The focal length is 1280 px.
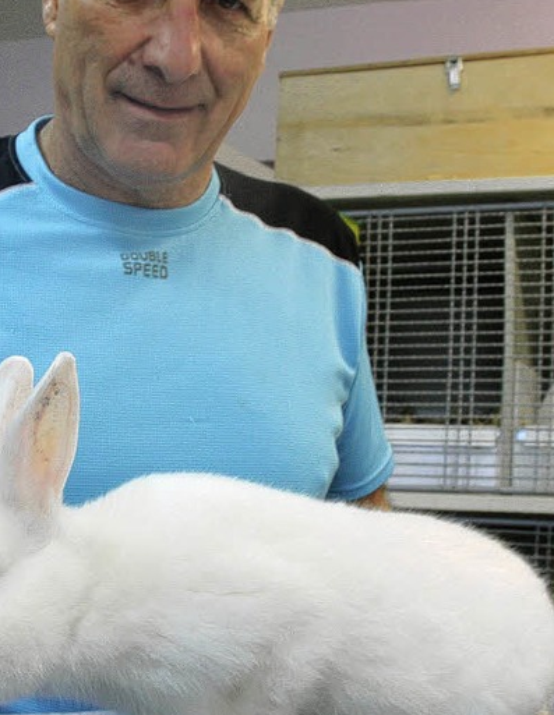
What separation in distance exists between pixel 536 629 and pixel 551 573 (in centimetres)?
166

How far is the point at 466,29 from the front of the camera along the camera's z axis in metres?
3.90

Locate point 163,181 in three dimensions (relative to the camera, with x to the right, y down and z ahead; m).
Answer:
(-0.12, -0.18, 1.33)

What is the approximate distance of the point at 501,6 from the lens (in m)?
3.87

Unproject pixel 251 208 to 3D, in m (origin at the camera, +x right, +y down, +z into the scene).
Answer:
(-0.03, -0.18, 1.54)

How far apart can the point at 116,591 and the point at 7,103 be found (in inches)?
151

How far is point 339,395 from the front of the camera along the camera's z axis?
1.49 meters

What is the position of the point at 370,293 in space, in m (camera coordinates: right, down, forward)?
(0.21, -0.15, 2.90)

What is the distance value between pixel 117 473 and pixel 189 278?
24 cm

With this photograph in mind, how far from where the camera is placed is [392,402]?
2898 mm

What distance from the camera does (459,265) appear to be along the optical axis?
2.85 metres

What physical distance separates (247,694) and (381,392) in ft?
6.35

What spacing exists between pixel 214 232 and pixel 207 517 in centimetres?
54

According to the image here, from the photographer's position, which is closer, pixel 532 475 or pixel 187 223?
pixel 187 223

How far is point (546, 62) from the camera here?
8.89 ft

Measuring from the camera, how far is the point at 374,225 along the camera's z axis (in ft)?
9.27

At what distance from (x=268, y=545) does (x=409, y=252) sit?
1867 millimetres

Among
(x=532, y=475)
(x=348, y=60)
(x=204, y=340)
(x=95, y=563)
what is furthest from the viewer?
(x=348, y=60)

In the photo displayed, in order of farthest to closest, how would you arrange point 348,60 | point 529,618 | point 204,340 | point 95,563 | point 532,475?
point 348,60 > point 532,475 > point 204,340 > point 529,618 > point 95,563

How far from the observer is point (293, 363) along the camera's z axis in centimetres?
142

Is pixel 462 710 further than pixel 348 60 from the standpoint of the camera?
No

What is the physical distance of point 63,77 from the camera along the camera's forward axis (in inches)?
52.2

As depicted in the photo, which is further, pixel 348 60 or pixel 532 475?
pixel 348 60
